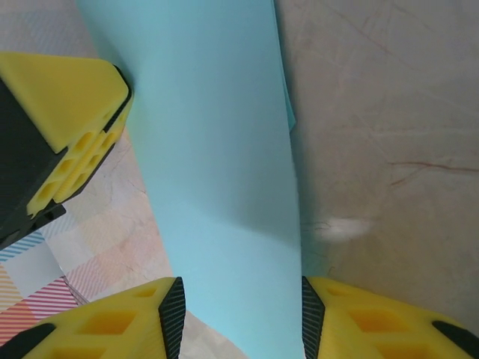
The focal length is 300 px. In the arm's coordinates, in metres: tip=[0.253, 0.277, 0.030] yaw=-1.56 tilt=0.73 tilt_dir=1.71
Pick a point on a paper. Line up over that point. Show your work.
Paper: pixel (200, 61)
Going straight down, the gripper lands at: (275, 258)
Error right in the image ≈ -0.032 m
Error up in the image ≈ 0.062 m
Image right, in the arm's axes = (cos(yaw), sin(yaw)) = (cos(-1.56), sin(-1.56)) = (0.011, -1.000)
Image up, in the arm's axes = (-sin(yaw), cos(yaw)) = (1.000, 0.011)
Move = error right × image right + error up × image up = -0.032 × (0.011, -1.000) + 0.062 × (1.000, 0.011) = (0.062, 0.033) m
New position = tip + move = (0.253, 0.277) + (0.062, 0.033) = (0.315, 0.310) m
Distance to move = √(0.062² + 0.033²) = 0.070 m
Already lined up (within 0.02 m)? 0.070 ≥ 0.02, so no
